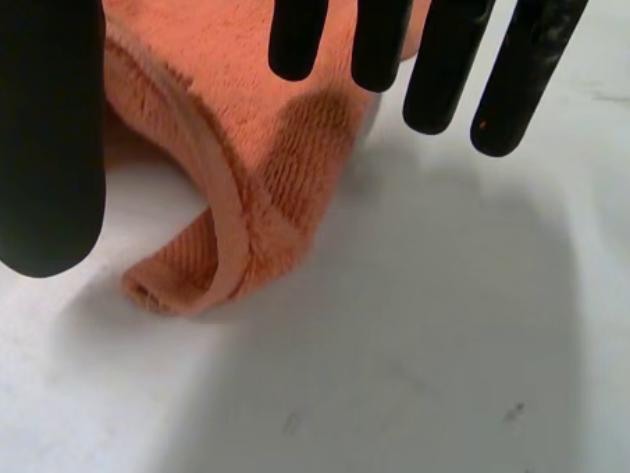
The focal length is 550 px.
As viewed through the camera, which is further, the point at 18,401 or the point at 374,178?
the point at 374,178

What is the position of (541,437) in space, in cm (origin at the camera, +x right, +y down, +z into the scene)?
(4.4, 3.9, 11.1)

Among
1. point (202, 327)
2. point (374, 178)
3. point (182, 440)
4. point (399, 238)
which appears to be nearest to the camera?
point (182, 440)

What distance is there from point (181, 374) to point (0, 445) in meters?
0.034

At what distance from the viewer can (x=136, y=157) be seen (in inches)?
6.87

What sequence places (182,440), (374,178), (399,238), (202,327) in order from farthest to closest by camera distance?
(374,178)
(399,238)
(202,327)
(182,440)

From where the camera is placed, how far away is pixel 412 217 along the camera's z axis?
0.165m

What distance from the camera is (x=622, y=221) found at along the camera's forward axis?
6.86 inches

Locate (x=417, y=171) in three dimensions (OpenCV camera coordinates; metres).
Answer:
(0.035, -0.022, 0.187)

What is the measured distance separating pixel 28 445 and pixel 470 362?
0.295 feet

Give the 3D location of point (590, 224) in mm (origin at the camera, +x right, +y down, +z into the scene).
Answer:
(85, -4, 171)

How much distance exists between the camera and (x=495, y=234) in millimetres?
162

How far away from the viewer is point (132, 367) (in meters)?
0.113

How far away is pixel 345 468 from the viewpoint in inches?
3.99

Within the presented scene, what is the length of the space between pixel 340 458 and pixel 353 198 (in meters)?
0.086

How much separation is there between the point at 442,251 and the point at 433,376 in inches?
1.74

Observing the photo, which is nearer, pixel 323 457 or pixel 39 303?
pixel 323 457

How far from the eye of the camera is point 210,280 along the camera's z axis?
0.430ft

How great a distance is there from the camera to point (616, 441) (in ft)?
0.366

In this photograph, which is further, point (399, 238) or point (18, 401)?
point (399, 238)

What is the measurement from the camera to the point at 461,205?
173 millimetres

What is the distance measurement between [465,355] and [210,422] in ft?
0.189

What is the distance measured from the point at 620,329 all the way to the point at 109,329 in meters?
0.121
